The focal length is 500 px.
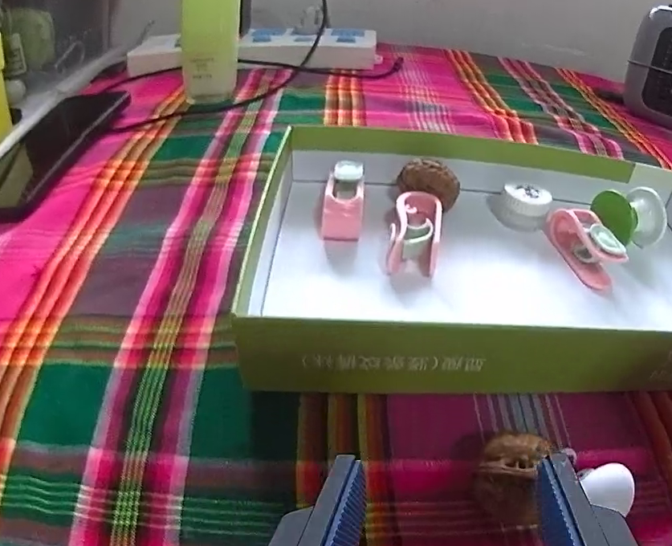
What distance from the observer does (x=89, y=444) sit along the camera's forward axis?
6.05 inches

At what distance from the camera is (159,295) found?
0.688ft

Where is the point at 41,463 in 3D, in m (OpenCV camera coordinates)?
(-0.110, 0.061, 0.146)

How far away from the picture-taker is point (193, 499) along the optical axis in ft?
0.458

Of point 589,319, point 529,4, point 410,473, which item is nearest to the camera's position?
point 410,473

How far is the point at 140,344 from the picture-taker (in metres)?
0.188

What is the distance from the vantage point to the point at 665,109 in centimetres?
41.7

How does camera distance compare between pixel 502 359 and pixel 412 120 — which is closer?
pixel 502 359

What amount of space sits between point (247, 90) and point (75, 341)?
0.287 m

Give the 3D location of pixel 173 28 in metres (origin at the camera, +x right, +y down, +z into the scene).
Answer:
(-0.236, -0.334, 0.597)

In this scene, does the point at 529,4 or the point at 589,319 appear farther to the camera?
the point at 529,4

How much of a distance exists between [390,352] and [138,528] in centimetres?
9.9

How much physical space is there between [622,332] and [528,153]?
14.5cm

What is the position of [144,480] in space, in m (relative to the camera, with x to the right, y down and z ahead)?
(-0.066, 0.064, 0.144)

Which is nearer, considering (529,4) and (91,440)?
(91,440)

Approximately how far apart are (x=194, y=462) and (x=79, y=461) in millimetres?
45

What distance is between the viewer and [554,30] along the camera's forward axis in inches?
23.26

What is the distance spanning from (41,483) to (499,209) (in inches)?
9.63

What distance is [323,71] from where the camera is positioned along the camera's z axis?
411 mm

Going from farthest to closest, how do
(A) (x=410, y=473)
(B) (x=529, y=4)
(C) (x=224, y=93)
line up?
(B) (x=529, y=4) > (C) (x=224, y=93) > (A) (x=410, y=473)

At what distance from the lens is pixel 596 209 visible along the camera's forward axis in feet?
0.784

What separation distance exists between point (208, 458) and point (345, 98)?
11.89 inches

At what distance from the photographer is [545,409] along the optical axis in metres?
0.164
